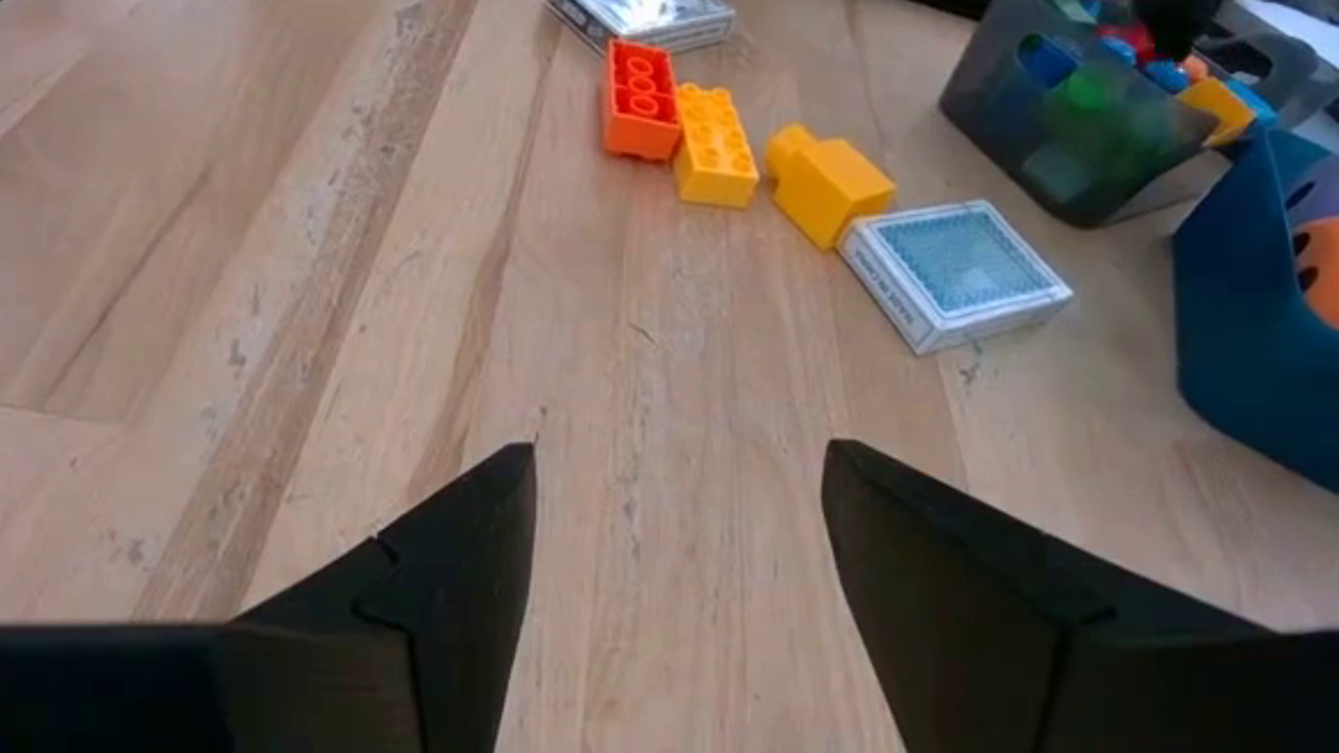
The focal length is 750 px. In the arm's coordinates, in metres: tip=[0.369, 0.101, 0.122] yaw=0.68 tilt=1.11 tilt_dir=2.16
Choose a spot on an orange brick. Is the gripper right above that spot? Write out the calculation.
Orange brick: pixel (640, 111)
Spot straight below the gripper: (555, 719)
Offset right in the picture: about 0.020 m
Offset up in the picture: about 0.247 m
Picture right, in the arm's axes = (cos(yaw), sin(yaw)) = (cos(0.68), sin(0.68)) = (0.778, 0.629)
Picture up, in the arm's axes = (-sin(yaw), cos(yaw)) = (-0.629, 0.778)
Move = offset right * picture right + offset up * picture up = 0.020 * (0.778, 0.629) + 0.247 * (-0.629, 0.778) = (-0.140, 0.205) m
Target = tip + move = (0.369, 0.101) + (-0.140, 0.205) = (0.229, 0.306) m
Length of the move = sqrt((-0.140)^2 + 0.205^2) = 0.248 m
Lined up (within 0.02 m)? 0.248 >= 0.02, so no
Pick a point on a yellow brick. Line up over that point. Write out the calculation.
Yellow brick: pixel (718, 176)
Spot straight below the gripper: (555, 719)
Offset right in the picture: about 0.056 m
Offset up in the picture: about 0.219 m
Picture right, in the arm's axes = (cos(yaw), sin(yaw)) = (cos(0.68), sin(0.68)) = (0.778, 0.629)
Picture up, in the arm's axes = (-sin(yaw), cos(yaw)) = (-0.629, 0.778)
Move = offset right * picture right + offset up * picture up = 0.056 * (0.778, 0.629) + 0.219 * (-0.629, 0.778) = (-0.094, 0.206) m
Target = tip + move = (0.369, 0.101) + (-0.094, 0.206) = (0.275, 0.307) m
Length of the move = sqrt((-0.094)^2 + 0.206^2) = 0.226 m
Lined up to begin with (within 0.02 m)? 0.226 >= 0.02, so no
